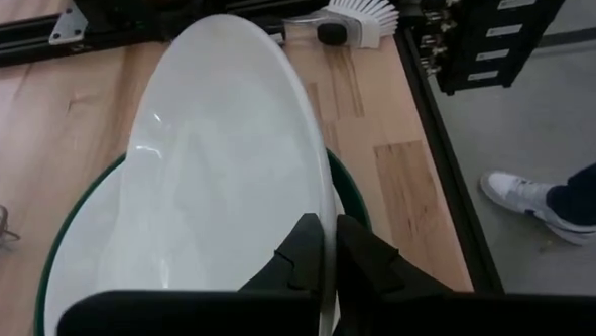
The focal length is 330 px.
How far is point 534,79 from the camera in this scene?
1.245 meters

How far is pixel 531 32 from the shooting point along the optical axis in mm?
434

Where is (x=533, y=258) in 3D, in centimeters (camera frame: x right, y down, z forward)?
(66.7, 25.7, 91.5)

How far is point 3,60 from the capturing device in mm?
496

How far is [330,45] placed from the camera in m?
0.408

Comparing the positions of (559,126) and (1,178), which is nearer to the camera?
(1,178)

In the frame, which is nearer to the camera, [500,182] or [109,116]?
[109,116]

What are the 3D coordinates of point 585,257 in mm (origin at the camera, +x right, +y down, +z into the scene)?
(792, 248, 894)

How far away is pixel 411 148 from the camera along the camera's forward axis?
1.043 ft

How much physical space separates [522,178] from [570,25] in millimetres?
813

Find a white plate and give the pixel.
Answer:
[101, 261]

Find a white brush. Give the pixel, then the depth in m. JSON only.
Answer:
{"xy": [357, 13], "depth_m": 0.380}

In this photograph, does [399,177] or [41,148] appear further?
[41,148]

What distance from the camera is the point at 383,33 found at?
1.273 feet

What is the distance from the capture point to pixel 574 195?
80.4cm

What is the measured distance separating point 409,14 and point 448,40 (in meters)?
0.075

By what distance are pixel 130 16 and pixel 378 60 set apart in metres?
0.336

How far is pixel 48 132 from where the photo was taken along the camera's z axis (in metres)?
0.414

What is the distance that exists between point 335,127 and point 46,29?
0.511 meters
